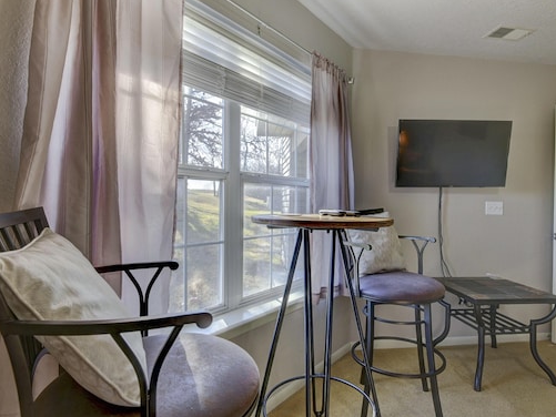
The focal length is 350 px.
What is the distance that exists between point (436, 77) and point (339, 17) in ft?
3.55

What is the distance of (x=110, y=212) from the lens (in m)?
1.09

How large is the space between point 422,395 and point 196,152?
1.98 m

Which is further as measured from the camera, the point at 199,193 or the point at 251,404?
the point at 199,193

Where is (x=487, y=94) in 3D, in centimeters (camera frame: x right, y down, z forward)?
(180, -98, 288)

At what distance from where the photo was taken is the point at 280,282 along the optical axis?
7.27 feet

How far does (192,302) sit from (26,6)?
126cm

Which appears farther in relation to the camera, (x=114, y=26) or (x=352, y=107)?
(x=352, y=107)

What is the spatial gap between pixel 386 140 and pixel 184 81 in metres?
1.83

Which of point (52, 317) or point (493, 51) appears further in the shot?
point (493, 51)

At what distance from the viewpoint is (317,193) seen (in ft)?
7.24

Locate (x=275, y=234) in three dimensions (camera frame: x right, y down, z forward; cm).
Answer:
(-1, 16, 218)

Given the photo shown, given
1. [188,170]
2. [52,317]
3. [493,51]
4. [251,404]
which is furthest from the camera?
[493,51]

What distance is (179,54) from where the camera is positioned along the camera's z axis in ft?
4.34

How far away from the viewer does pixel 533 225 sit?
293 cm

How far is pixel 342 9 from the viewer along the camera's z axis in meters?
2.22

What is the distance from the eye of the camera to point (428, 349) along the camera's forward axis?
1.76m

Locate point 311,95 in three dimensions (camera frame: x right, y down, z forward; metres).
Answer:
(0.22, -0.73, 2.21)

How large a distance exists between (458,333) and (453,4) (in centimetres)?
252

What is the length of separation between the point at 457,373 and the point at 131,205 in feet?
8.04

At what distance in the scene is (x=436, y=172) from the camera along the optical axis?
2.73m

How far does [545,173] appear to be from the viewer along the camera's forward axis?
9.64 feet

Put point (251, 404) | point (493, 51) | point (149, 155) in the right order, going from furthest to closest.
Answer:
point (493, 51) > point (149, 155) > point (251, 404)
